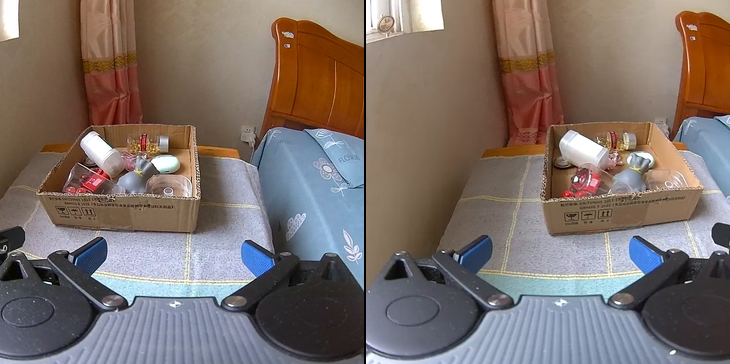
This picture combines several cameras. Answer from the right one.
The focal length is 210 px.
Of the two, the cardboard box located at (x=620, y=207) and the point at (x=596, y=114), the farther is the point at (x=596, y=114).
Going straight from the cardboard box located at (x=620, y=207) to the point at (x=426, y=204) covers 37.5 cm.
The z-distance from the camera to the point at (x=426, y=204) is 39.2 cm.
Measured from the camera, the point at (x=389, y=237) is 27.7 cm away.
The distance from the camera to the point at (x=452, y=225) is 35.4 cm.
From the look of it, the point at (x=631, y=221) is 30.4 cm from the camera.
The z-distance from the camera to the point at (x=529, y=278) is 27.4 cm.
